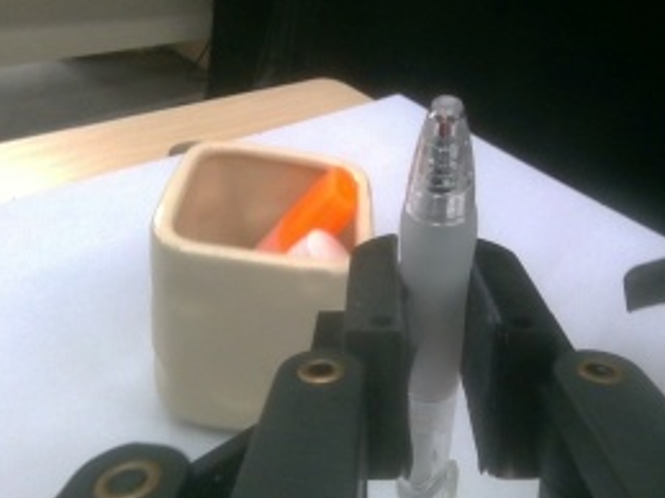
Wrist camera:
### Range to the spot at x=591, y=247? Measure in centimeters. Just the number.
44.3

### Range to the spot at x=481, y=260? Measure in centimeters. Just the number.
9.6

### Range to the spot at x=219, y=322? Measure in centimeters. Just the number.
21.2

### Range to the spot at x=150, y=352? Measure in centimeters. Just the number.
28.9

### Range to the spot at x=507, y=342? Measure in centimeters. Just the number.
7.5

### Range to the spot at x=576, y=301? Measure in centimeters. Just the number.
38.5

